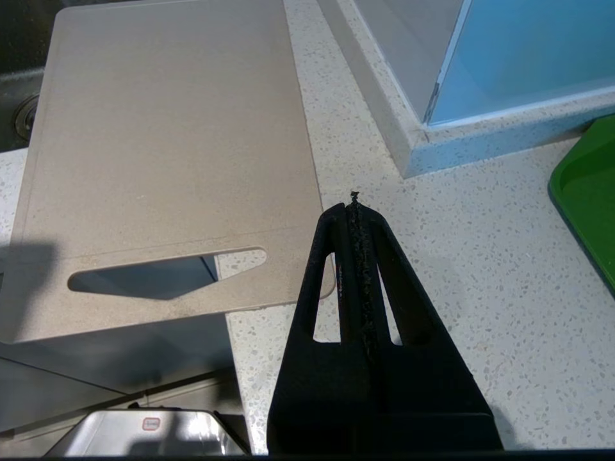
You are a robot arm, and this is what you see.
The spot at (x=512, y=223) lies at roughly 344 mm from the camera.
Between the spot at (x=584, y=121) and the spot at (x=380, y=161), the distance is 186 mm.
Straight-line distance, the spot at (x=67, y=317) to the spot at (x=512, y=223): 362 mm.
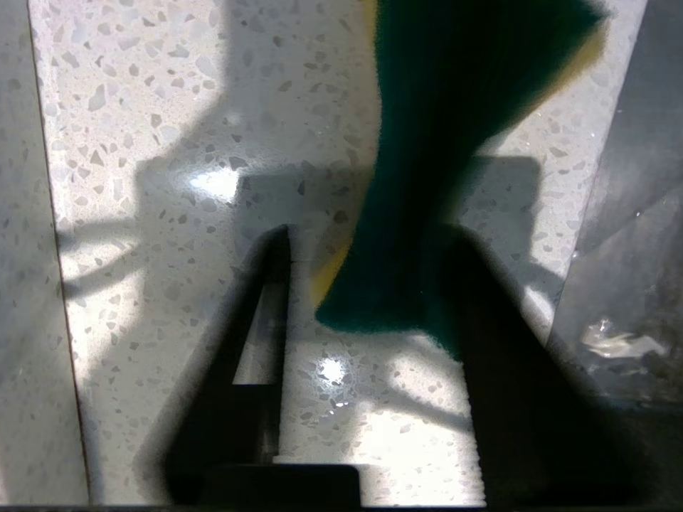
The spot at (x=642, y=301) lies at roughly 392 mm from the camera.
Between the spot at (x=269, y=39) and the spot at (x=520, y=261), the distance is 96 mm.
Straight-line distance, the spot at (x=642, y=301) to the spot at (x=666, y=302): 21 mm.
